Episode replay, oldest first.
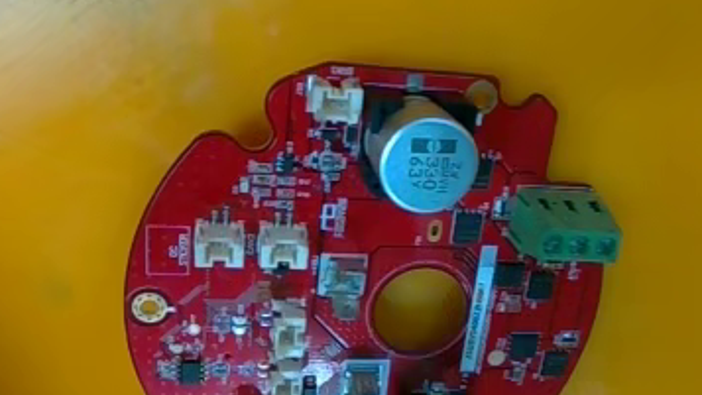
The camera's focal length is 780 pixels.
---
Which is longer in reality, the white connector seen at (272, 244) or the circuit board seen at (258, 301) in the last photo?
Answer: the circuit board
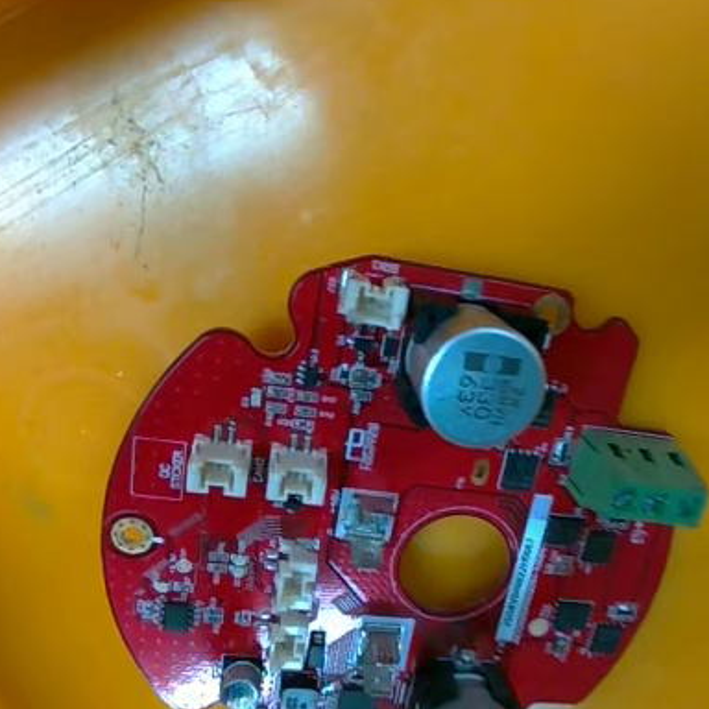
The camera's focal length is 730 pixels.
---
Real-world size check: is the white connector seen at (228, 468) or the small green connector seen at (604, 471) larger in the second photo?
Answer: the small green connector
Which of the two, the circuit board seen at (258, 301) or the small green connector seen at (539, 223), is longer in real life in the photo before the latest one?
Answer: the circuit board
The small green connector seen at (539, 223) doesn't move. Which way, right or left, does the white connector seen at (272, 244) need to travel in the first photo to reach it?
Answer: right
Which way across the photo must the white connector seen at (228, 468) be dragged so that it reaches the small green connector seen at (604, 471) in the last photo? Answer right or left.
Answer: right
